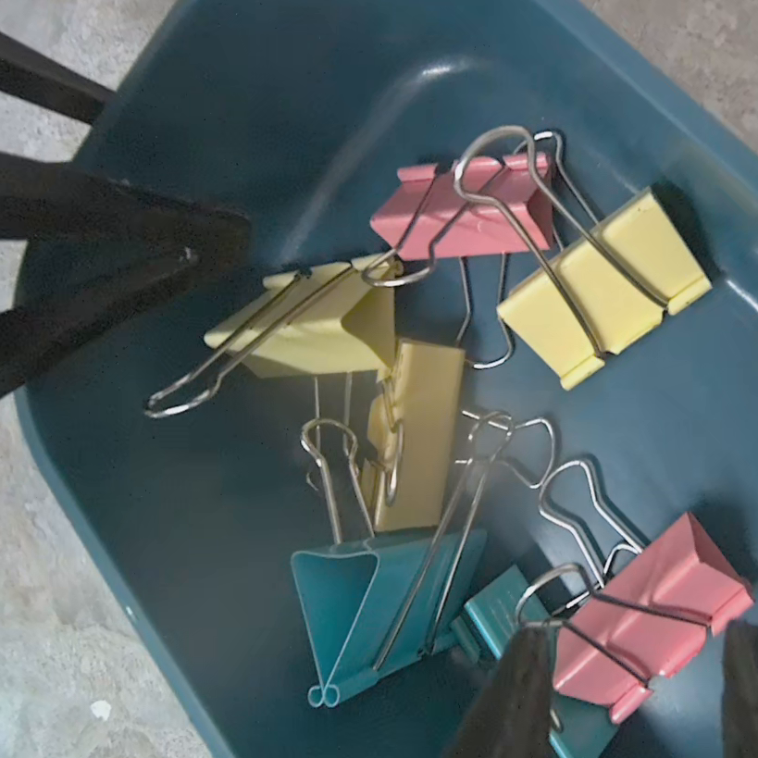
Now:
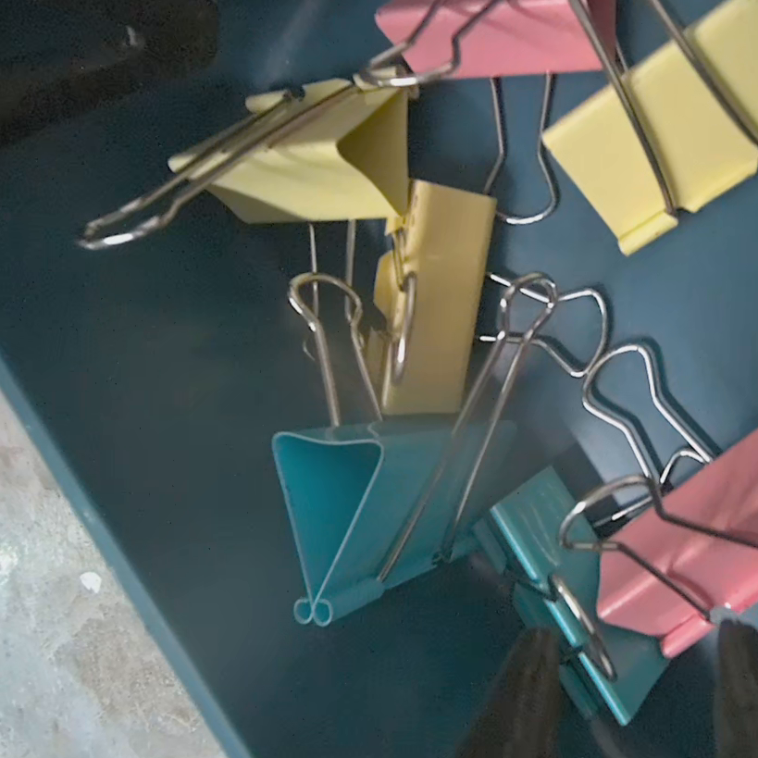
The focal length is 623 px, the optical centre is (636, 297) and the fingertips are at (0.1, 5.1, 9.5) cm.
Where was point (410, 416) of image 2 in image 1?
[399, 530]
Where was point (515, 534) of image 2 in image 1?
[485, 625]
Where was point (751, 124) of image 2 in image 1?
[653, 290]
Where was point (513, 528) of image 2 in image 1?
[484, 620]
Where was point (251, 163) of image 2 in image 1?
[274, 337]
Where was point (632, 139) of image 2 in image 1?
[564, 307]
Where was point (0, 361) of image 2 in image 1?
[74, 508]
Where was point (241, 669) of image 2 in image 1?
[264, 751]
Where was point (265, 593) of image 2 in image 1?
[279, 687]
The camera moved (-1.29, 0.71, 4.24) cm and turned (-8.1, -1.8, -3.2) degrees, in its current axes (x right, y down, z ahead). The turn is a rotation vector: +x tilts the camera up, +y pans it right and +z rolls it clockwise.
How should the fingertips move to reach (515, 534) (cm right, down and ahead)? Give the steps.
Match in image 1: (485, 625)
Lens distortion: small, but non-square pixels can throw off triangulation
Depth by eye ≈ 14.0 cm
Right of the camera ≈ -2.7 cm
Down from the camera ≈ 4.9 cm
Offset = (right, down, depth) - fingertips = (-2.7, 4.9, 14.0) - (0.1, 5.1, 9.5) = (-2.8, -0.2, 4.5) cm
Between the fingers? no
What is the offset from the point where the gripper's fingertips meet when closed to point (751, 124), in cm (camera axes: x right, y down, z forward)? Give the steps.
Match in image 1: (653, 290)
Lens distortion: small, but non-square pixels can throw off triangulation
Depth by eye ≈ 12.5 cm
Right of the camera ≈ 2.3 cm
Down from the camera ≈ -3.2 cm
Offset = (right, down, depth) - fingertips = (2.3, -3.2, 12.5) - (0.1, 5.1, 9.5) = (2.2, -8.3, 3.0) cm
Between the fingers? no
